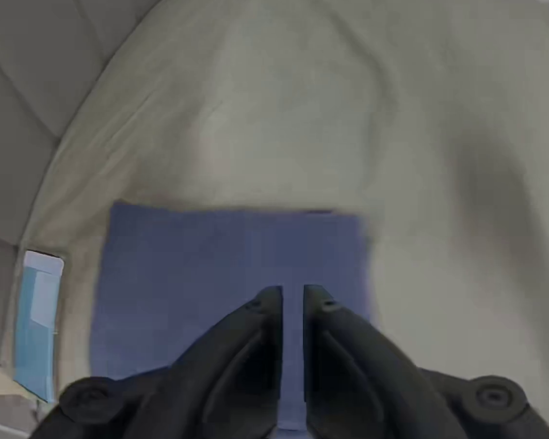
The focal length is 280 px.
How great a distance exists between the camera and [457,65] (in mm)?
326

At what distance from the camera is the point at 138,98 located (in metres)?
0.32

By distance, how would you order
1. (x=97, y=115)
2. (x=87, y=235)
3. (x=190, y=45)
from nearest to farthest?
(x=87, y=235)
(x=97, y=115)
(x=190, y=45)

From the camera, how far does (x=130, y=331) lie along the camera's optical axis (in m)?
0.22

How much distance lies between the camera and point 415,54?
1.095ft

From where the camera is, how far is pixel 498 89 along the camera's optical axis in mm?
309

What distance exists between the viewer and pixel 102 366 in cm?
20.4

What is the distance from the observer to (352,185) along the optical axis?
26.0 centimetres

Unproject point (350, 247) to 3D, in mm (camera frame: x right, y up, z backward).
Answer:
(66, -25, -237)

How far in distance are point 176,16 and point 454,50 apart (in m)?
0.52

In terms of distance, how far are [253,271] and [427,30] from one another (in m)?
0.49

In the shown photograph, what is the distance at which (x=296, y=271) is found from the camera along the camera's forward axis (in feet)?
0.76

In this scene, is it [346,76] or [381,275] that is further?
[346,76]

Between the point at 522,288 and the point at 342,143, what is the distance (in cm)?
26.0

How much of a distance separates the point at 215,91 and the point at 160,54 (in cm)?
14.8

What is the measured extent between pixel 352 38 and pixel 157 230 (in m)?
0.38

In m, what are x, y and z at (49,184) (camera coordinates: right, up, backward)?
(-0.293, 0.033, -0.282)

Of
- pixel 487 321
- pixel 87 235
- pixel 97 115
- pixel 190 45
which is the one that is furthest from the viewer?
pixel 190 45

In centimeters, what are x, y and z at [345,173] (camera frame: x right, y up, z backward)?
(7.1, 4.5, -26.5)

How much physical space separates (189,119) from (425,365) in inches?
13.73

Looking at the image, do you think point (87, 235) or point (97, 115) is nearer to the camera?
point (87, 235)

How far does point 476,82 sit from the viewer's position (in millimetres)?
313

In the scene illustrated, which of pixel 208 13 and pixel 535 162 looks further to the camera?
pixel 208 13
